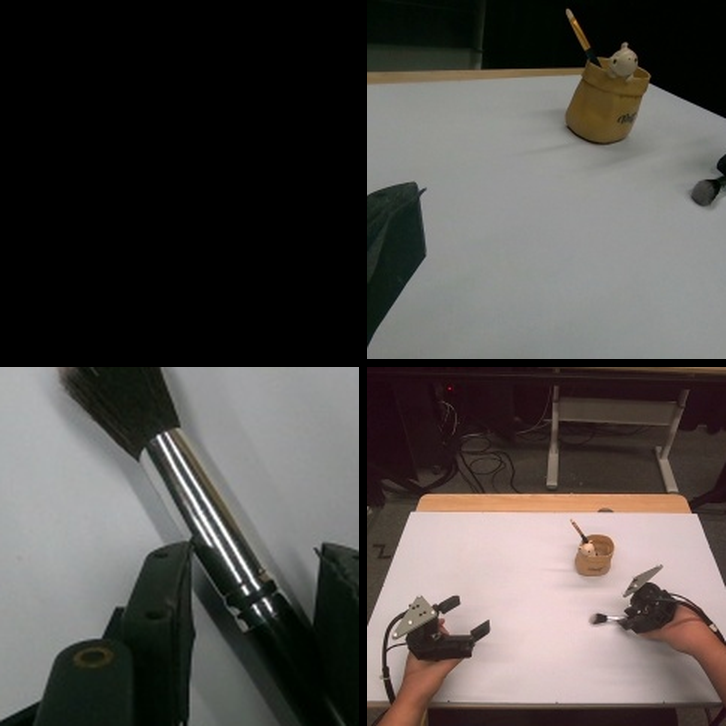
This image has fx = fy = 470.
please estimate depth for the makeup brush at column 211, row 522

about 9.3 cm

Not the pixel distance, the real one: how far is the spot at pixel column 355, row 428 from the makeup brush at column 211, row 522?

about 4.9 cm

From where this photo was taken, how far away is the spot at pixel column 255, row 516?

about 11.2 cm

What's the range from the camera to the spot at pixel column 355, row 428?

about 11.4 cm

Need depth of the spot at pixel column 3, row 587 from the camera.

about 11.4 cm

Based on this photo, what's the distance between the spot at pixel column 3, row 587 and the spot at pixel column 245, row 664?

about 5.9 cm

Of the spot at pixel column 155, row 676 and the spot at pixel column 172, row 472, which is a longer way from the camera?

the spot at pixel column 172, row 472

